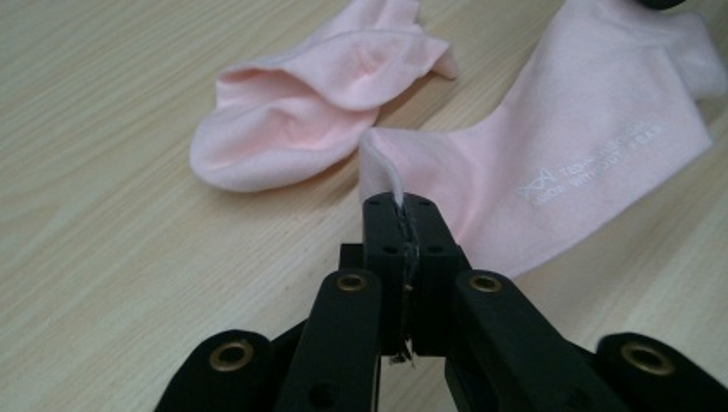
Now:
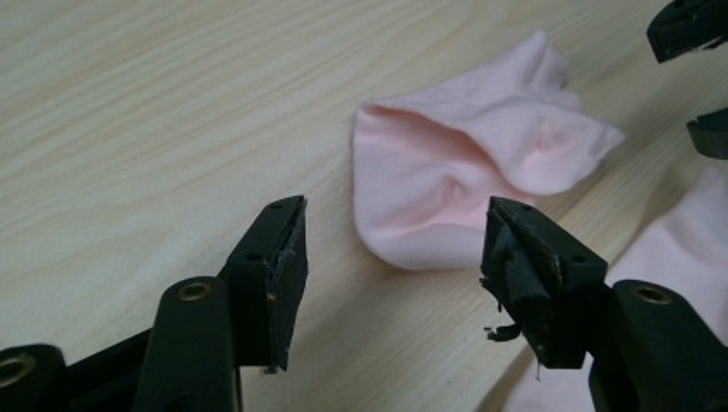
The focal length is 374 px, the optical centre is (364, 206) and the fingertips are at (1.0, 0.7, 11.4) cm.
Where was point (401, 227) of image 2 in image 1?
[229, 158]
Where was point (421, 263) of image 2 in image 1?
[251, 184]
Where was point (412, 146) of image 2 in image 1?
[263, 98]
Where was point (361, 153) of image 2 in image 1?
[214, 113]
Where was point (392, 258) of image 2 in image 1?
[218, 182]
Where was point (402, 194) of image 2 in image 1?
[232, 132]
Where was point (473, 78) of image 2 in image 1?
[316, 33]
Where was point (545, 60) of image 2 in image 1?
[388, 3]
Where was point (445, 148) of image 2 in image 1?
[287, 93]
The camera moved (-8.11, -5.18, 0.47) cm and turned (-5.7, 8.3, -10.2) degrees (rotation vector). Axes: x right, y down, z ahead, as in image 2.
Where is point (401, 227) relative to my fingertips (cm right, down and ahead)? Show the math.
Match in image 1: (229, 158)
Lens distortion: small
With the camera's turn undone = (229, 158) rotated by (5.7, -8.3, 10.2) degrees = (176, 85)
Disparity in x = 176 - 401 = -225 px
Pixels from centre = 176 - 364 = -188 px
Depth = (focal length * move right - pixels from centre * move ahead) / disparity = (374 * (-8.11) - (-188) * 0.47) / (-225) = (-3033.14 - (-88.36)) / (-225) = -2944.78 / (-225) = 13.1 cm
Right of the camera = (x - centre x) * depth / focal length = (401 - 364) * 13.1 / 374 = 1.3 cm
Down from the camera = (y - centre y) * depth / focal length = (227 - 206) * 13.1 / 374 = 0.7 cm
Offset = (right, down, depth) - fingertips = (1.3, 0.7, 13.1) - (1.0, 0.7, 11.4) = (0.3, 0.0, 1.7) cm
Would closing now pinch that exact spot? no
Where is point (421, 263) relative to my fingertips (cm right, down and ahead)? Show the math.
Match in image 1: (251, 184)
Lens distortion: small
With the camera's turn undone = (251, 184) rotated by (5.7, -8.3, 10.2) degrees = (197, 118)
Disparity in x = 197 - 421 = -224 px
Pixels from centre = 197 - 364 = -167 px
Depth = (focal length * move right - pixels from centre * move ahead) / disparity = (374 * (-8.11) - (-167) * 0.47) / (-224) = (-3033.14 - (-78.49)) / (-224) = -2954.65 / (-224) = 13.2 cm
Right of the camera = (x - centre x) * depth / focal length = (421 - 364) * 13.2 / 374 = 2.0 cm
Down from the camera = (y - centre y) * depth / focal length = (263 - 206) * 13.2 / 374 = 2.0 cm
Offset = (right, down, depth) - fingertips = (2.0, 2.0, 13.2) - (1.0, 0.7, 11.4) = (1.0, 1.3, 1.8) cm
Would closing now pinch that exact spot? maybe
